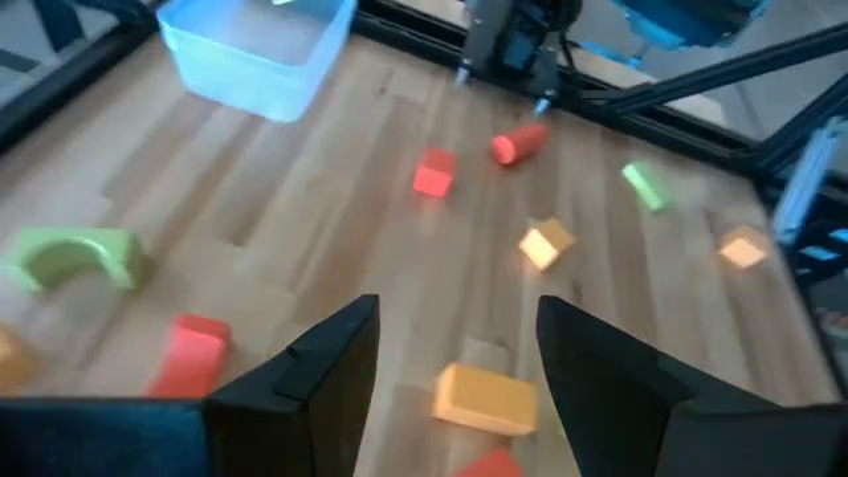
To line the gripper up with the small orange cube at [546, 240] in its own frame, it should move 9.2 cm to the right and 6.9 cm down.
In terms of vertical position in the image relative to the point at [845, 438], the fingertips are further up.
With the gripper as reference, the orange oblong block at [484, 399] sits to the right.
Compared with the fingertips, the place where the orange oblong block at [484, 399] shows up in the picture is lower.
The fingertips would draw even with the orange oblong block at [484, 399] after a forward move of 12.9 cm.
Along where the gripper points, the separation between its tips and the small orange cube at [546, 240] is 25.3 cm.
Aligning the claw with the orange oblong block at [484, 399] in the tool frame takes 2.6 cm to the right and 13.4 cm down.
